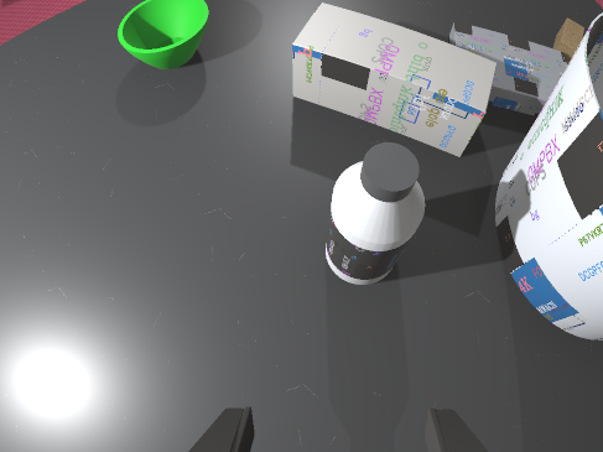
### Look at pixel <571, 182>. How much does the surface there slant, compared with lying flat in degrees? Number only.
86

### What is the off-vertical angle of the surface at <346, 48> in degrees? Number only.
90

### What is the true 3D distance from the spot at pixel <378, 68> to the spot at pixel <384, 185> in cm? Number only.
15.3

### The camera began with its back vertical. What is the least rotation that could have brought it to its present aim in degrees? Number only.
67

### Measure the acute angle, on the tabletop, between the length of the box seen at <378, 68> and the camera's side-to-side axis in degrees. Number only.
23

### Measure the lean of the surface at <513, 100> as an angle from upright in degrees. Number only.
0

